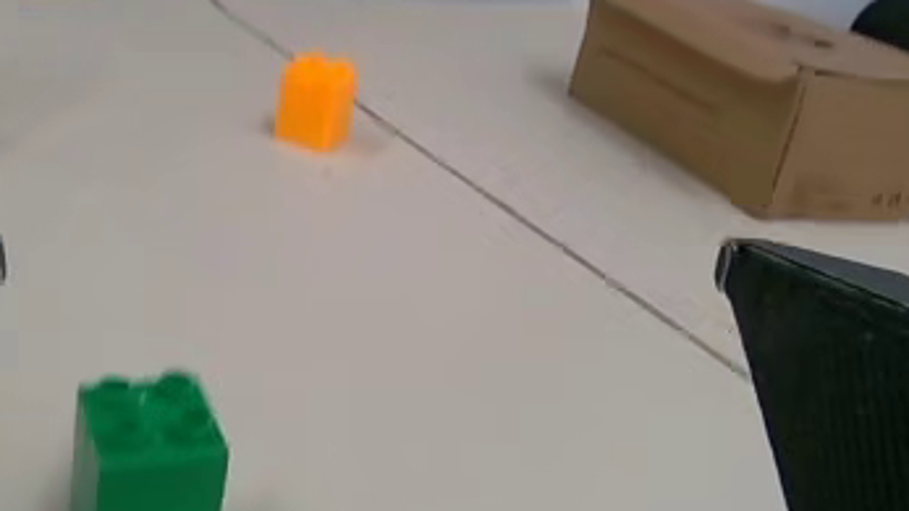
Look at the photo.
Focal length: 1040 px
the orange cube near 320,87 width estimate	38 millimetres.
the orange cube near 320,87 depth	519 millimetres.
